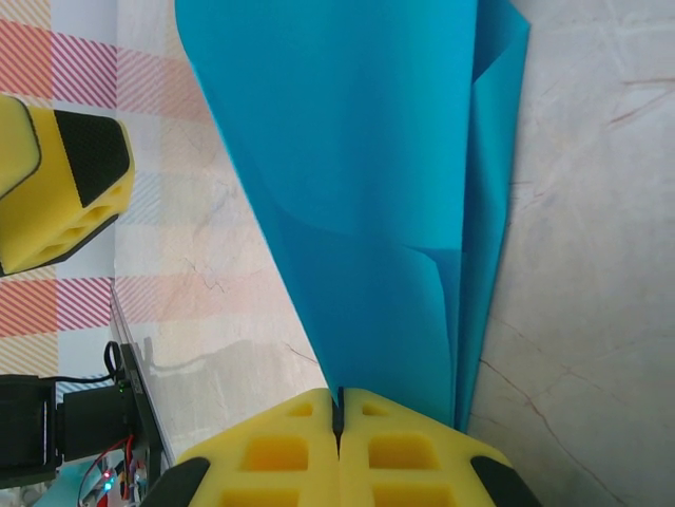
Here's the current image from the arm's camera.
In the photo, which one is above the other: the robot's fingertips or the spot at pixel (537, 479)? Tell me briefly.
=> The robot's fingertips appear above the spot at pixel (537, 479) in the photo.
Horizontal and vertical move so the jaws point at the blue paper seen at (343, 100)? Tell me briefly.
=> 0.0 inches to the right and 2.5 inches up, roughly.
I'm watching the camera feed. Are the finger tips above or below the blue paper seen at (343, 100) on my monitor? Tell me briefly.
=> The finger tips appear below the blue paper seen at (343, 100) in the picture.
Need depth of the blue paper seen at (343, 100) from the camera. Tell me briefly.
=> Around 3.5 inches.
